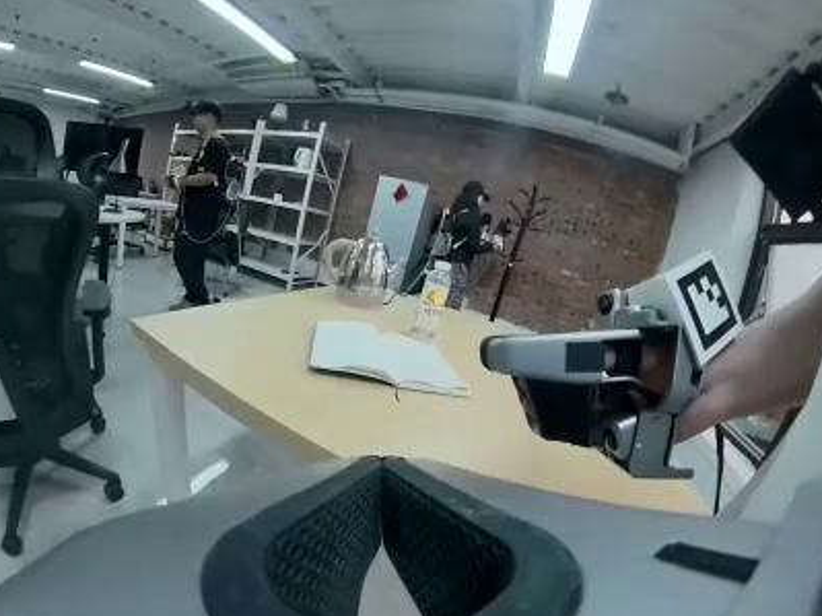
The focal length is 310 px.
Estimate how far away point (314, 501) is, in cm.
7.4
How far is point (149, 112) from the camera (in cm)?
465.6
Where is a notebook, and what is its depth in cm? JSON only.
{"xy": [388, 357], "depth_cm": 57.5}
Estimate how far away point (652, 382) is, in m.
0.159
